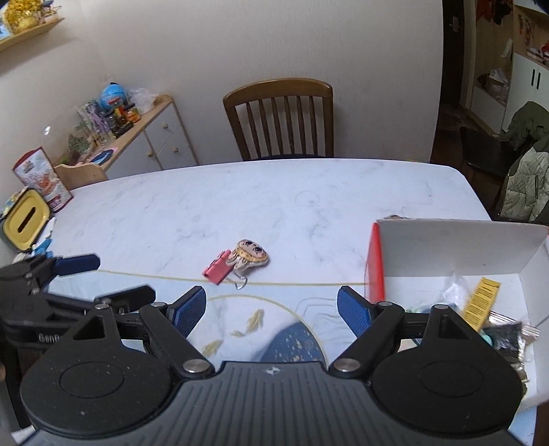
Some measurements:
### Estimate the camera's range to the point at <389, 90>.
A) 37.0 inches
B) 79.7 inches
A) 37.0 inches

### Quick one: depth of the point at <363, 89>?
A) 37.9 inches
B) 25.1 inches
A) 37.9 inches

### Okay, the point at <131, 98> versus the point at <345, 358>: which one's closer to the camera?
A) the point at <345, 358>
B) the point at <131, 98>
A) the point at <345, 358>

